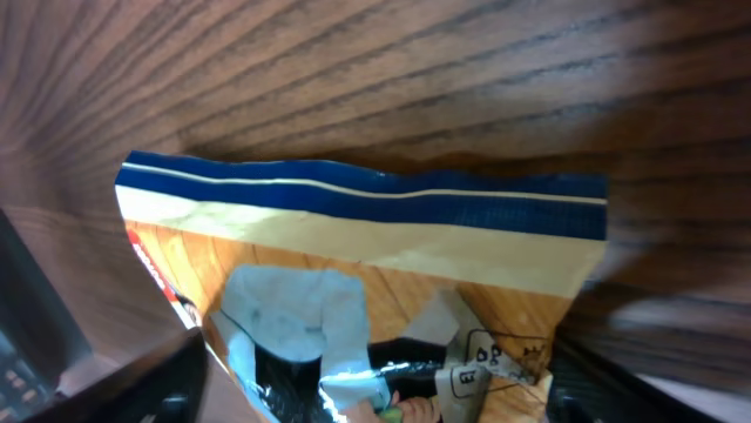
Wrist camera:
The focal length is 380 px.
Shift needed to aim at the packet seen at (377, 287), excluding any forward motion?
0.1 cm right, then 2.6 cm up
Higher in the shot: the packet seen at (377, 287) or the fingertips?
the packet seen at (377, 287)
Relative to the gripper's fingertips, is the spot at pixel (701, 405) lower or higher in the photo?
lower
